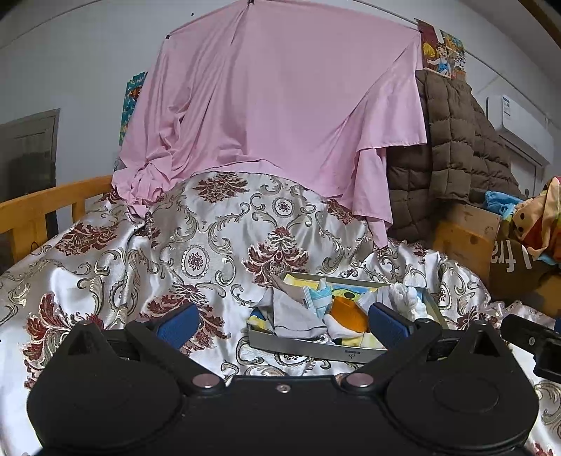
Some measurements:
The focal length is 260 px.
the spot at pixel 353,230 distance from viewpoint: 75.0 centimeters
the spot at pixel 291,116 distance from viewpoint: 103.9 centimeters
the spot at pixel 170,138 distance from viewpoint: 101.5 centimeters
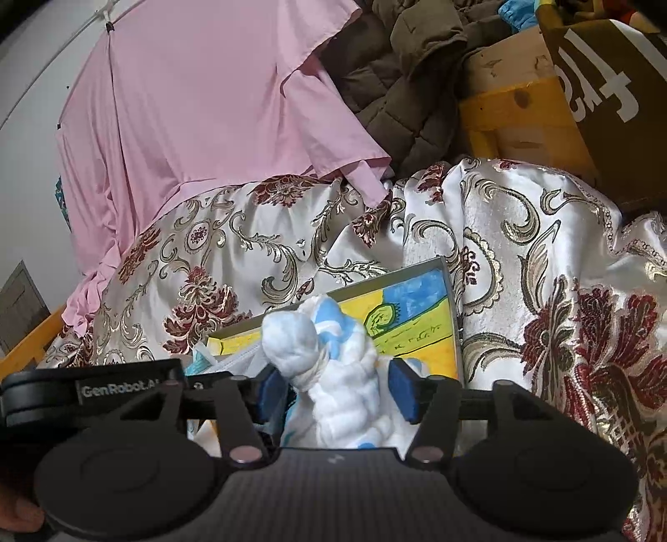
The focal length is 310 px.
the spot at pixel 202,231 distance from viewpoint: 53.2 centimeters
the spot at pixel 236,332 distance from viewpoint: 42.0 centimeters
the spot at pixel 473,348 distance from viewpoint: 18.6 centimeters
